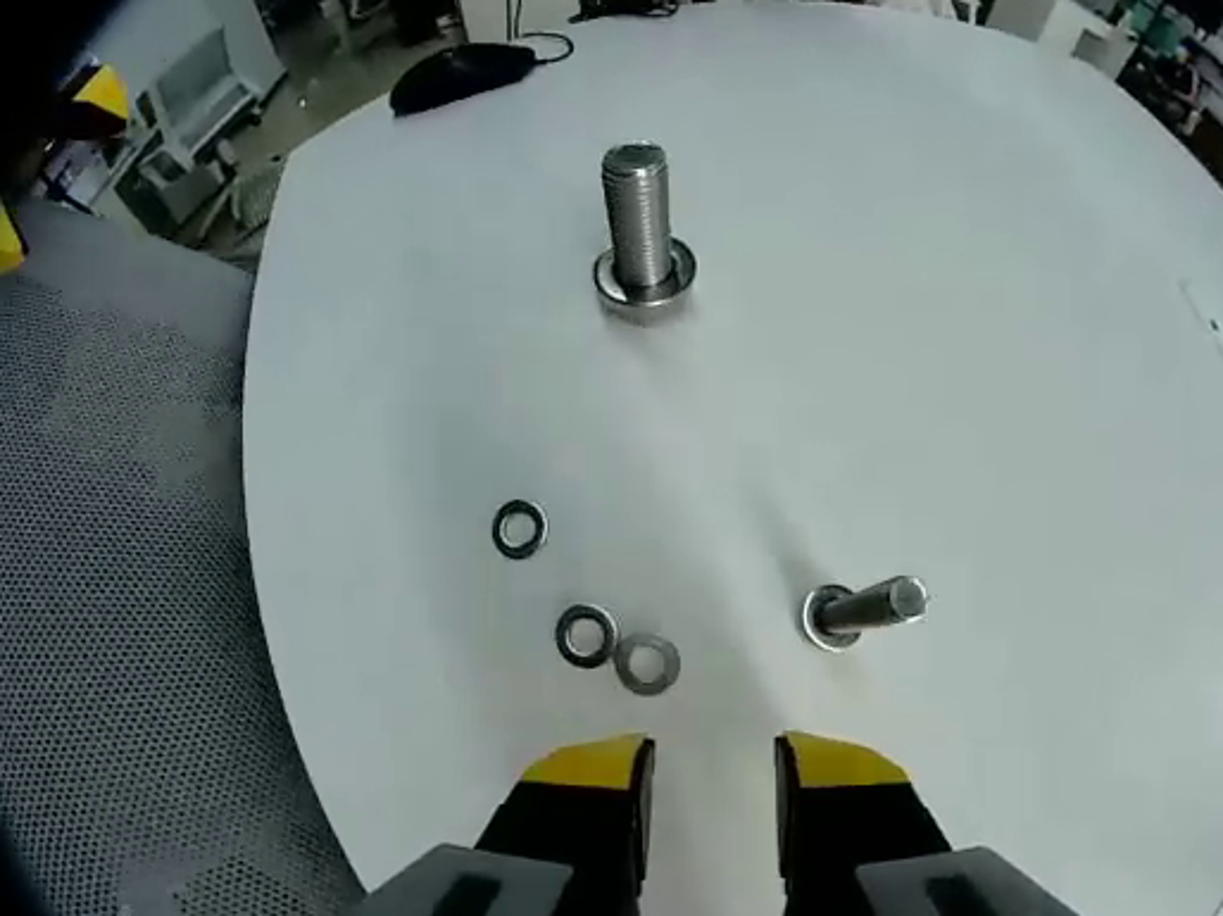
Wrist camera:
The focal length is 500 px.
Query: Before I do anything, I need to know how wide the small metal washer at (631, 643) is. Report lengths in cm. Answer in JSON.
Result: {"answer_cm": 1.9}
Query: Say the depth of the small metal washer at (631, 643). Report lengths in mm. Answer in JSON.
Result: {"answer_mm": 147}
